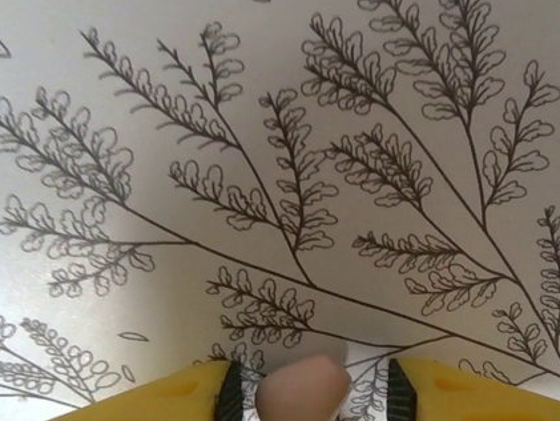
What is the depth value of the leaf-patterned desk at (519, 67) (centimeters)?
Approx. 7.3 cm.
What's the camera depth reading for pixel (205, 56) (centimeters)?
Approx. 7.4 cm.
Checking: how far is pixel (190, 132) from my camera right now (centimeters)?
Approx. 7.8 cm.
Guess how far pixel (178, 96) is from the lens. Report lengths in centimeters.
Approx. 7.6 cm.
